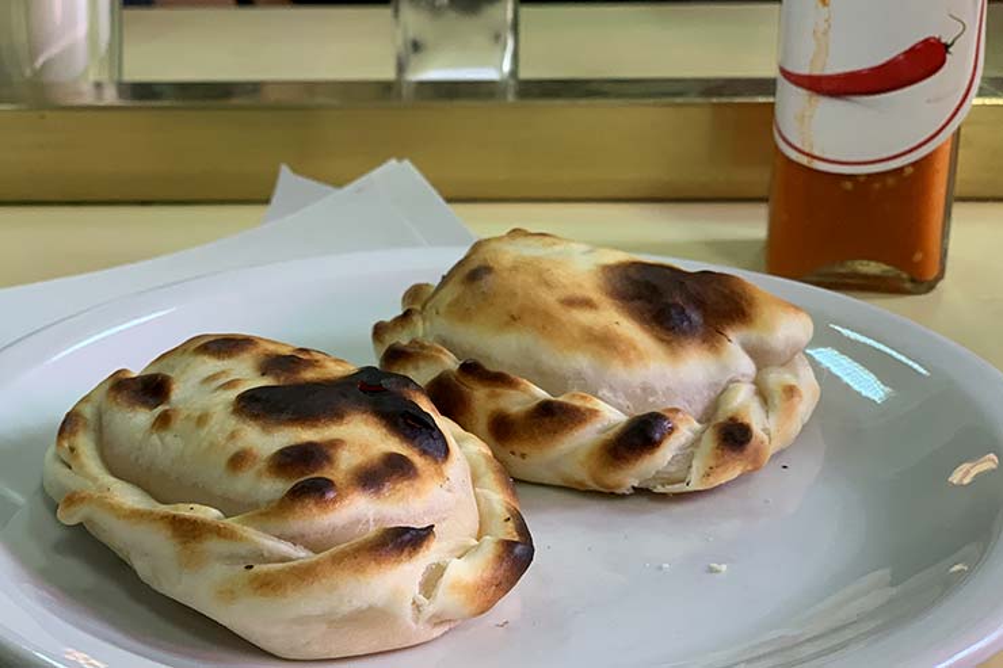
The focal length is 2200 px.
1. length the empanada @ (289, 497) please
0.120 m
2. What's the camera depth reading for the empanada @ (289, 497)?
0.532 m
